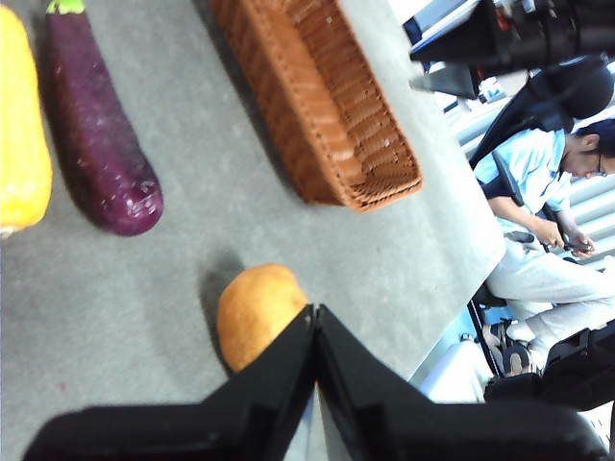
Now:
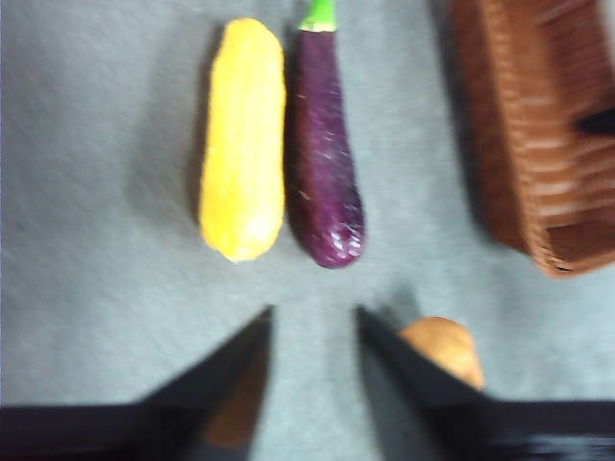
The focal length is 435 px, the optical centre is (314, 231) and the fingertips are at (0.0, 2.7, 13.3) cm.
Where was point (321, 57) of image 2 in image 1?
[74, 35]
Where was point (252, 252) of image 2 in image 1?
[19, 216]
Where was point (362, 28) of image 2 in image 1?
[125, 22]
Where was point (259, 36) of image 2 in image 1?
out of view
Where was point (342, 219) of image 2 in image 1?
[129, 178]
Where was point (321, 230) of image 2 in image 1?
[107, 193]
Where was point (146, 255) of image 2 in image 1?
out of view
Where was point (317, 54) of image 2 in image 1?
[69, 33]
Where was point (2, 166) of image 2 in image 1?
out of view
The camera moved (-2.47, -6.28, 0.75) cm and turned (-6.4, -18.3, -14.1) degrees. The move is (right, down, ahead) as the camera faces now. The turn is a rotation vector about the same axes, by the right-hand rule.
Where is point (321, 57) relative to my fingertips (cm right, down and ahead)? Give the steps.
Match in image 1: (74, 35)
Lens distortion: small
With the camera's turn undone = (74, 35) rotated by (6.4, 18.3, 14.1) degrees = (279, -39)
Parallax in y = -39 − 57 = -96 px
Pixels from centre = -39 − 231 = -270 px
Depth = (focal length × move down − pixels from centre × move ahead) / parallax = (435 × (-6.28) − (-270) × 0.75) / (-96) = (-2731.8 − (-202.5)) / (-96) = -2529.3 / (-96) = 26.3 cm
Right of the camera = (x − centre x) × depth / focal length = (321 − 314) × 26.3 / 435 = 0.4 cm
Down from the camera = (y − centre y) × depth / focal length = (57 − 231) × 26.3 / 435 = -10.5 cm
From the fingertips = (right, down, depth) − fingertips = (0.4, -10.5, 26.3) − (0.0, 2.7, 13.3) = (0.4, -13.2, 13.0) cm
Between the fingers? no
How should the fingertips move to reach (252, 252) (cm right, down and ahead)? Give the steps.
Match in image 1: (19, 216)
Lens distortion: small
With the camera's turn undone = (19, 216) rotated by (6.4, 18.3, 14.1) degrees = (202, 125)
Parallax in y = 125 − 252 = -127 px
Pixels from centre = 125 − 231 = -106 px
Depth = (focal length × move down − pixels from centre × move ahead) / parallax = (435 × (-6.28) − (-106) × 0.75) / (-127) = (-2731.8 − (-79.5)) / (-127) = -2652.3 / (-127) = 20.9 cm
Right of the camera = (x − centre x) × depth / focal length = (252 − 314) × 20.9 / 435 = -3.0 cm
Down from the camera = (y − centre y) × depth / focal length = (252 − 231) × 20.9 / 435 = 1.0 cm
From the fingertips = (right, down, depth) − fingertips = (-3.0, 1.0, 20.9) − (0.0, 2.7, 13.3) = (-3.0, -1.7, 7.6) cm
Between the fingers? no
